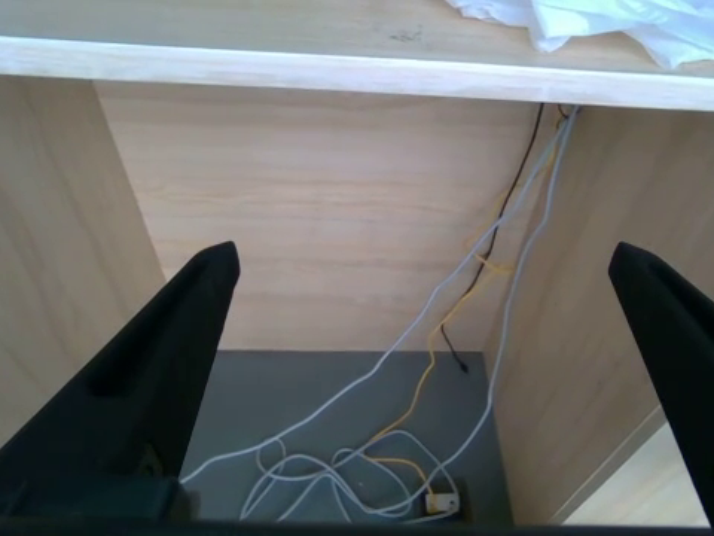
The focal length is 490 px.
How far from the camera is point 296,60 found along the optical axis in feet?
0.827

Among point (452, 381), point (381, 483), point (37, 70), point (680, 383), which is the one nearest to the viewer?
point (680, 383)

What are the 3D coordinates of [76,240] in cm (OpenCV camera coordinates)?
(-41.1, -3.9, 74.9)

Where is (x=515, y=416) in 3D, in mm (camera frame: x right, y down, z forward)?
(328, 309, 986)

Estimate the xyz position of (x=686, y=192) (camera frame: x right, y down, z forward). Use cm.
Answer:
(35.1, -8.0, 49.9)

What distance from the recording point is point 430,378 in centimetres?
117.3

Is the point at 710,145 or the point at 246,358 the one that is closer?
the point at 710,145

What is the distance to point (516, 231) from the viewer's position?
940 mm

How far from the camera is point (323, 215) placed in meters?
0.939

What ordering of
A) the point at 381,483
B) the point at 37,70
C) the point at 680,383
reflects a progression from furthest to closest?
the point at 381,483
the point at 37,70
the point at 680,383

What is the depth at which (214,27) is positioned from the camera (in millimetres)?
259

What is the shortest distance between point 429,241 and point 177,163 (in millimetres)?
483

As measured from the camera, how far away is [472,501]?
3.314 ft

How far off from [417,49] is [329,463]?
0.969 metres

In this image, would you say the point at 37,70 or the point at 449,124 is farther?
the point at 449,124

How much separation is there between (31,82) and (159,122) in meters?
0.190

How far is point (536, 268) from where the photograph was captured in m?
0.883

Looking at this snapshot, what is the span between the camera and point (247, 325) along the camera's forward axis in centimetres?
117.7

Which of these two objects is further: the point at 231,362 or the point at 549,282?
the point at 231,362

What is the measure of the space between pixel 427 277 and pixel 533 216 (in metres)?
0.260

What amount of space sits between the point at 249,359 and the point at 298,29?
1036 millimetres

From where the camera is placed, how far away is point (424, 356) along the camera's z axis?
1207 millimetres

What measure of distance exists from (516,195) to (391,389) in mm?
546
